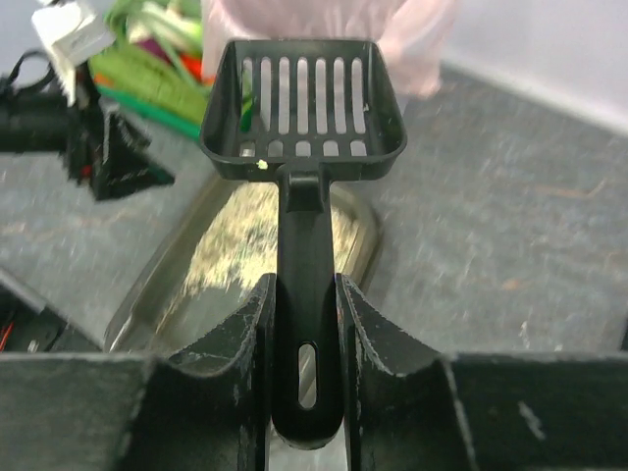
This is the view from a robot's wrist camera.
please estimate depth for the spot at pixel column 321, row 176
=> 6.4 in
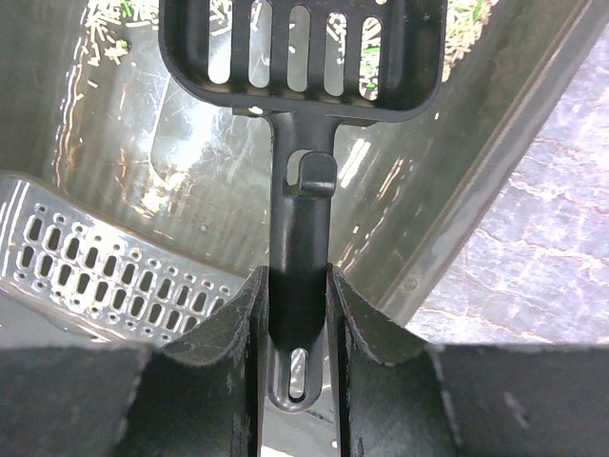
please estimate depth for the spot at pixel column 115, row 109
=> 9.1 in
